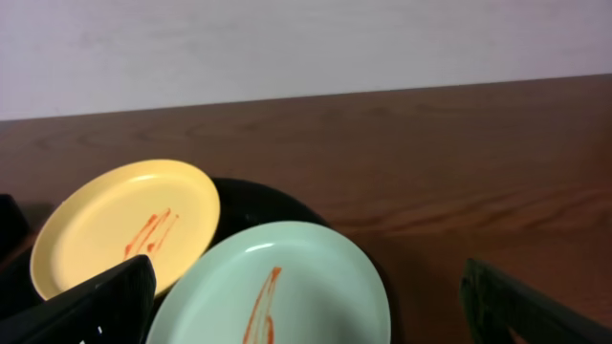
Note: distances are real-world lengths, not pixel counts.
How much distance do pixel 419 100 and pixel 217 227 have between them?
0.41m

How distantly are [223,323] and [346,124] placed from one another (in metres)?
0.35

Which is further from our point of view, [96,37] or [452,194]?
[96,37]

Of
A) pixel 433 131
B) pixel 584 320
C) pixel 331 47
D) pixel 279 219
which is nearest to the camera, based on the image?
pixel 584 320

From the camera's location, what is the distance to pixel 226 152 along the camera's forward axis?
470 mm

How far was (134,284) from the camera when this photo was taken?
8.2 centimetres

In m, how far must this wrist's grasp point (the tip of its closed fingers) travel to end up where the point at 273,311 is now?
0.18

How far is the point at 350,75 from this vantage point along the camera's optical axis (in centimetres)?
56.2

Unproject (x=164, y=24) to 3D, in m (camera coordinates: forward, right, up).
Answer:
(0.501, -0.225, 0.238)

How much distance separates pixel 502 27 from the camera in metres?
0.51

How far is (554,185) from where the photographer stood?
349mm

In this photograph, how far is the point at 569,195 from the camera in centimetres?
33.5

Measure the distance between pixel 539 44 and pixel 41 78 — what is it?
0.89 m

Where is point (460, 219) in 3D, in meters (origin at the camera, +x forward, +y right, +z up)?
(0.324, 0.165, -0.051)

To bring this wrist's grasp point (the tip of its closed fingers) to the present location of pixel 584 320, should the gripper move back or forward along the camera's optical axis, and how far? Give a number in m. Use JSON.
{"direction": "back", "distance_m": 0.031}

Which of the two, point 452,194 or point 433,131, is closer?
point 452,194

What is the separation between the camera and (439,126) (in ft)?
1.54

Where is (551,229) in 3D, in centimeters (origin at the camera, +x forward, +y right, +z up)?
(30.3, 24.5, -5.8)

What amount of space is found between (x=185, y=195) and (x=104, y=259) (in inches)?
4.03

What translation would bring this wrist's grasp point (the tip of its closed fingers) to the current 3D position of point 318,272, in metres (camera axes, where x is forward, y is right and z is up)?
(0.178, 0.014, -0.055)

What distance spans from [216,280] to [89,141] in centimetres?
42.3

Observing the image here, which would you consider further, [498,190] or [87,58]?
[87,58]

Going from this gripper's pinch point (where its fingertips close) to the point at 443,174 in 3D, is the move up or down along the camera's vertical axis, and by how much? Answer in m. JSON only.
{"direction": "up", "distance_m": 0.030}

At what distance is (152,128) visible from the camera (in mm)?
555

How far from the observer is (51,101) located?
1.962ft

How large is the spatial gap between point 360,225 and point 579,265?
0.635 feet

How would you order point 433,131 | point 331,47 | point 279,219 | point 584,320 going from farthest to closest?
1. point 331,47
2. point 433,131
3. point 279,219
4. point 584,320
